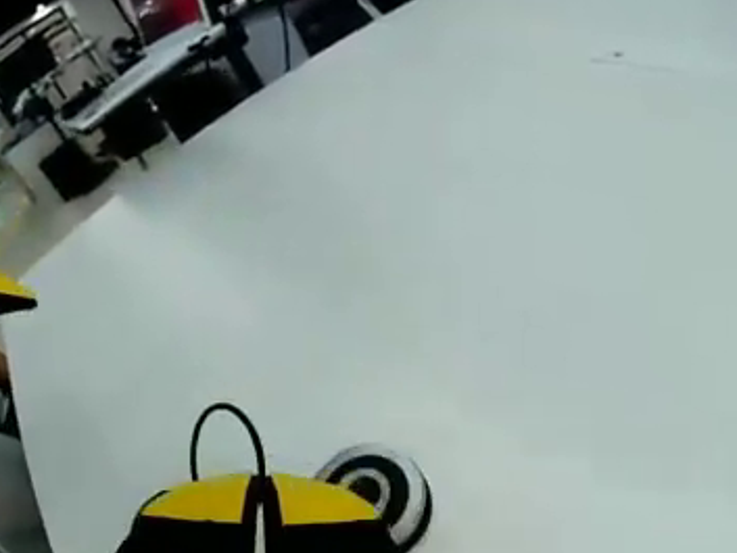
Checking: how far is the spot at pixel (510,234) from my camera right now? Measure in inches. about 9 in
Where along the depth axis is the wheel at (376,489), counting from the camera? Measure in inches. about 5 in
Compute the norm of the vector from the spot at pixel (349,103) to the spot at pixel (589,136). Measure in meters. about 0.25 m
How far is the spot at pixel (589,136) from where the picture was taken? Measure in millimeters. about 266 mm
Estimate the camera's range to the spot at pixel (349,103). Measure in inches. about 17 in
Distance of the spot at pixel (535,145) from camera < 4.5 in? no
